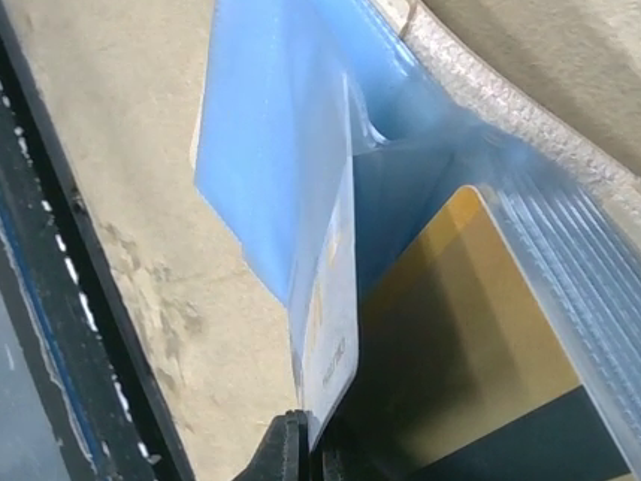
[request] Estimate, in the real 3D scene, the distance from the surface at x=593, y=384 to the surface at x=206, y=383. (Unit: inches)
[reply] 6.3 inches.
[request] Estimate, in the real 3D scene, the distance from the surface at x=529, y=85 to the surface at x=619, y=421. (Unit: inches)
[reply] 2.4 inches.
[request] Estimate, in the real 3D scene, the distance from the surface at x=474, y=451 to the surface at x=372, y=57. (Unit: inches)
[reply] 3.3 inches.
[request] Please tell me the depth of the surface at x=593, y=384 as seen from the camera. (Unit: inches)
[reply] 4.2 inches.
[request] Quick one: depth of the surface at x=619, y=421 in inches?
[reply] 4.1 inches.
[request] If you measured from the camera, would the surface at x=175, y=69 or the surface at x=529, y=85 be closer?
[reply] The surface at x=529, y=85.
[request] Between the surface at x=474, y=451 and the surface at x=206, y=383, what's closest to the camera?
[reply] The surface at x=474, y=451.
